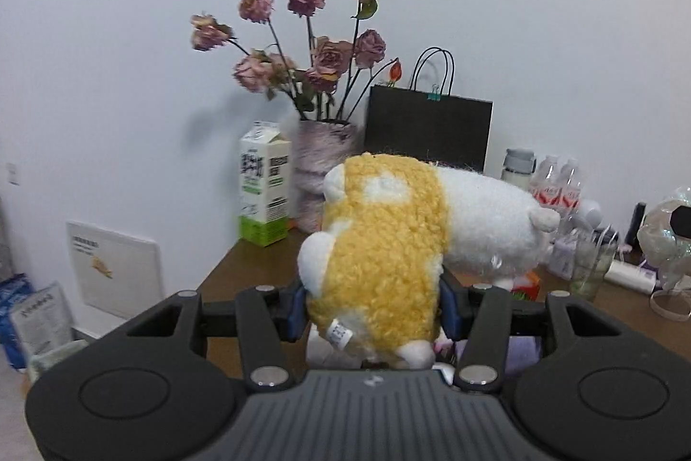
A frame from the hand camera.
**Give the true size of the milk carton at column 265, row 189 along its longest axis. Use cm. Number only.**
23.4

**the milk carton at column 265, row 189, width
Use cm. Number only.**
10.1

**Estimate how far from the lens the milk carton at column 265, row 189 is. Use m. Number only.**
0.628

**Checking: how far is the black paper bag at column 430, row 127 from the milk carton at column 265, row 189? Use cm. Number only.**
34.4

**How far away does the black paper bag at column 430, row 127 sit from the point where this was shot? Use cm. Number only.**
71.0

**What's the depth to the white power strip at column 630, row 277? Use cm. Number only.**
60.1

